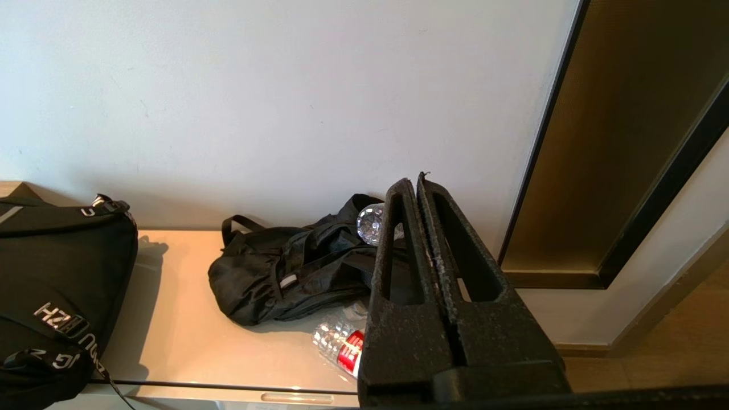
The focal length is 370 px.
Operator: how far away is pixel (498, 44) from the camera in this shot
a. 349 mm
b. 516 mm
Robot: b
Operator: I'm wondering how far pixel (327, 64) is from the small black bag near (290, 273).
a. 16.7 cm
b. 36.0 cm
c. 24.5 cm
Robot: b
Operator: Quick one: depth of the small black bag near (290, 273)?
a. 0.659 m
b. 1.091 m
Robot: a
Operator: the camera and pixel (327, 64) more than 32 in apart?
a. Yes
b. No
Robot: b
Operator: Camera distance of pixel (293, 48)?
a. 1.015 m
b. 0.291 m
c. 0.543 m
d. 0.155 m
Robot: c
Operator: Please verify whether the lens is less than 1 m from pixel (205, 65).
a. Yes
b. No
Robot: a
